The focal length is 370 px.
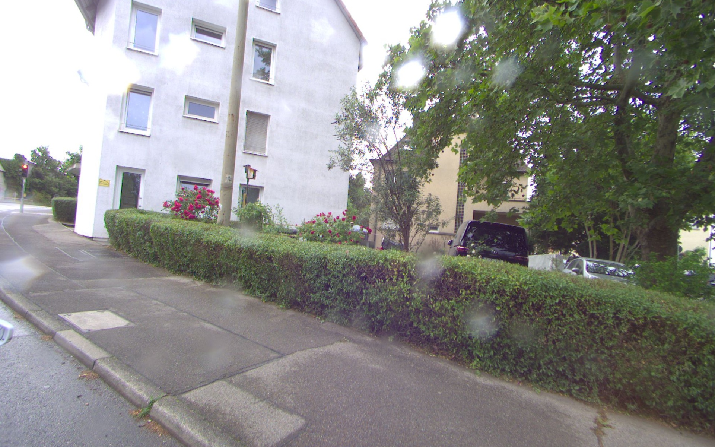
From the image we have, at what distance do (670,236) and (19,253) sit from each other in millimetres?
14006

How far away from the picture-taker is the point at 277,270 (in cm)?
567

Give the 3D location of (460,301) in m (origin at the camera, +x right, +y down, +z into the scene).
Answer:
(1.09, 0.70, 3.94)

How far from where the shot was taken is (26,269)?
667cm

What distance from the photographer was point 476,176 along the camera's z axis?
32.5ft

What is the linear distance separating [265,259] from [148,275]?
315cm

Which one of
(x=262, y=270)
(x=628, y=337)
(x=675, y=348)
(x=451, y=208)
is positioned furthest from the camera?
(x=451, y=208)

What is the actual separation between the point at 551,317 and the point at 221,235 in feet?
18.5

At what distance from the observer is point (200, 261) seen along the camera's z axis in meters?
7.11

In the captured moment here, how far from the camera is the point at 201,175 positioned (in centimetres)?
1333

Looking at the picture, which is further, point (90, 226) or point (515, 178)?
point (90, 226)

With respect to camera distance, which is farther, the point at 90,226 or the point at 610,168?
the point at 90,226

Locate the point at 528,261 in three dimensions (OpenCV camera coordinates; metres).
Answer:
(4.28, 0.68, 9.27)

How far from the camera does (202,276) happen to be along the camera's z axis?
7.25 metres

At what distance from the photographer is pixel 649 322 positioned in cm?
315

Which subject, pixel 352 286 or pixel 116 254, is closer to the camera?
pixel 352 286

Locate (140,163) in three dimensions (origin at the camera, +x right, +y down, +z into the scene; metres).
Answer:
(-7.48, -2.30, 12.56)

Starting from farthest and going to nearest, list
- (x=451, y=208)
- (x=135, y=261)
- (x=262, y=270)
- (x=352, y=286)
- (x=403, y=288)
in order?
(x=451, y=208)
(x=135, y=261)
(x=262, y=270)
(x=352, y=286)
(x=403, y=288)

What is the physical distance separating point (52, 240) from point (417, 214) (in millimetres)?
11195

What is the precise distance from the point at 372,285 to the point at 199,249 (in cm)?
398

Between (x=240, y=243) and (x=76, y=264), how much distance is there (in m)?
4.12

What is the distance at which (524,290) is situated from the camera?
3.58 m

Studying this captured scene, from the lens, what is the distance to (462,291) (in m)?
4.06
